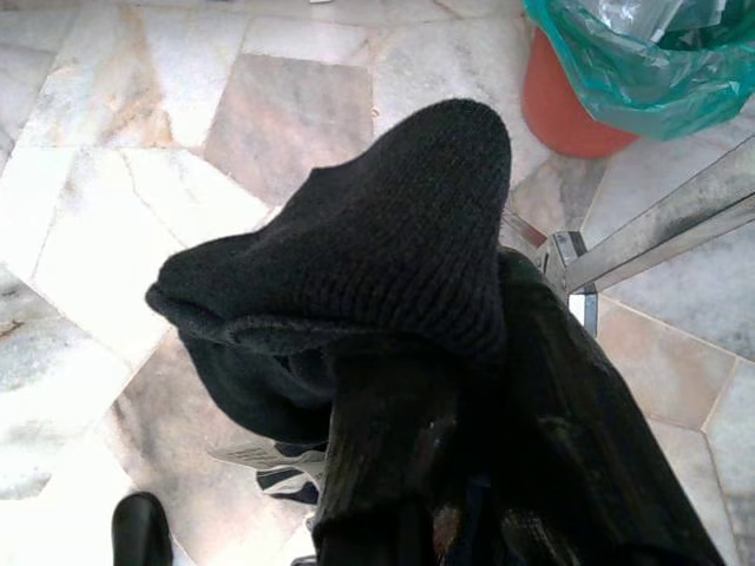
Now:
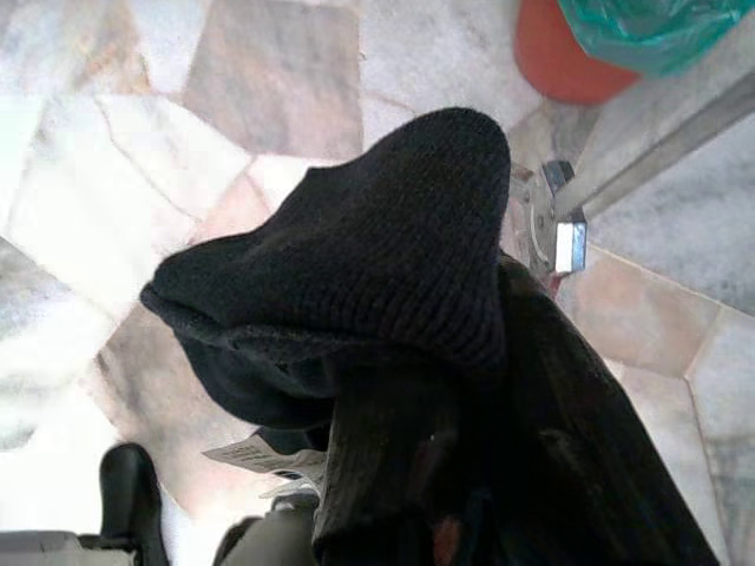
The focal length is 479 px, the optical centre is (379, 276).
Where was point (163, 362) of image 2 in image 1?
[178, 409]
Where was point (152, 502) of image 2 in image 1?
[164, 554]
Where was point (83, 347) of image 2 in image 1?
[100, 394]
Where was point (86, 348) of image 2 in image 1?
[103, 395]
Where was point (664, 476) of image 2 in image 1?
on the gripper
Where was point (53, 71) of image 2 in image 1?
[83, 127]
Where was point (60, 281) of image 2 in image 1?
[81, 328]
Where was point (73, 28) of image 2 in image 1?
[103, 87]
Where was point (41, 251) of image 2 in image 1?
[64, 299]
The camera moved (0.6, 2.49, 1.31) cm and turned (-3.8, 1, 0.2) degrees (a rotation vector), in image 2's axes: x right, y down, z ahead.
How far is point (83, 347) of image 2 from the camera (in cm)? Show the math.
In image 1: (100, 394)
Lens distortion: small
Corrected for the turn = (100, 394) rotated by (3.8, -1, -0.2) degrees = (93, 363)
Shift in y = 363 − 347 = 16 px
Pixels from centre = 363 − 276 = 87 px
Depth = (focal length × move down − pixels from centre × move ahead) ÷ shift = (479 × 2.49 − 87 × 1.31) ÷ 16 = (1192.71 − 113.97) ÷ 16 = 1078.74 ÷ 16 = 67.4 cm
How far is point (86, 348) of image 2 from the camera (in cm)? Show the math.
In image 1: (103, 395)
Lens distortion: small
Corrected for the turn = (103, 395) rotated by (3.8, -1, -0.2) degrees = (96, 364)
Shift in y = 364 − 348 = 16 px
Pixels from centre = 364 − 276 = 88 px
Depth = (focal length × move down − pixels from centre × move ahead) ÷ shift = (479 × 2.49 − 88 × 1.31) ÷ 16 = (1192.71 − 115.28) ÷ 16 = 1077.43 ÷ 16 = 67.3 cm
